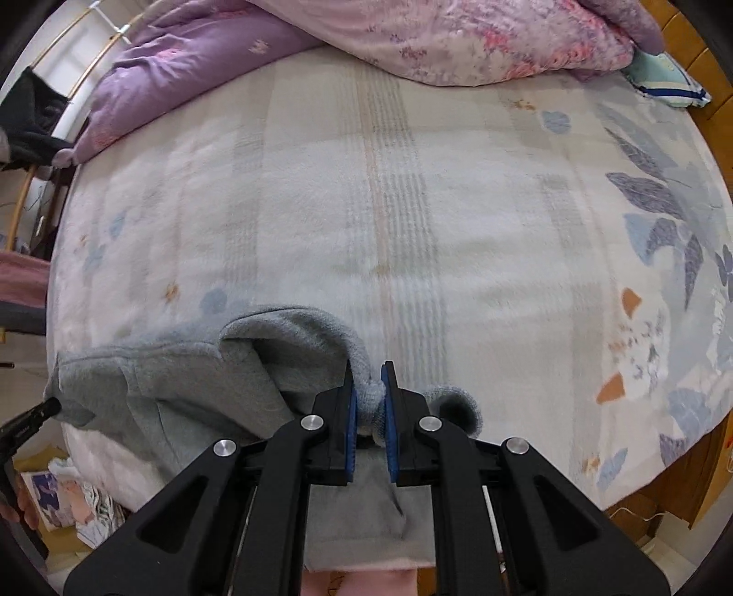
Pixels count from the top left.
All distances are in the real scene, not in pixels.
Q: distance from the spot at pixel 249,78 to the spot at pixel 504,219?
A: 18.3 inches.
Q: Depth ordering question: the spot at pixel 291,201 in front of the spot at pixel 249,78 relative to the camera?
A: Yep.
Q: Straight-line distance, the spot at pixel 174,217 to the spot at pixel 291,201?
A: 6.9 inches.
Q: Camera distance of the spot at pixel 387,133?
A: 11.8 inches.
